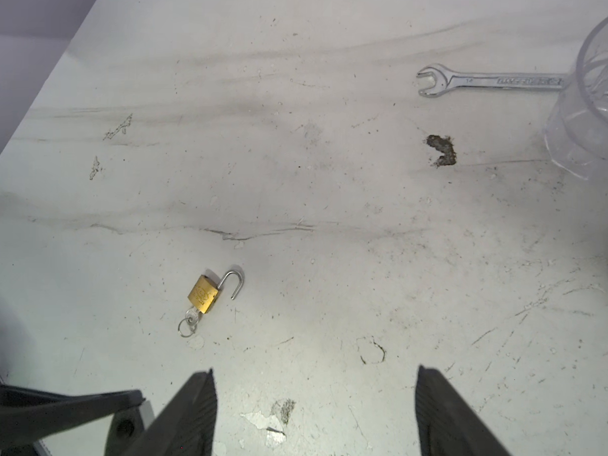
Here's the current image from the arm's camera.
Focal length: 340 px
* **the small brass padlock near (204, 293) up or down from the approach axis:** down
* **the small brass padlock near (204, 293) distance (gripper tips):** 10 inches
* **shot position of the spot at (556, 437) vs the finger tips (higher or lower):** lower
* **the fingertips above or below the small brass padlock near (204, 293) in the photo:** below
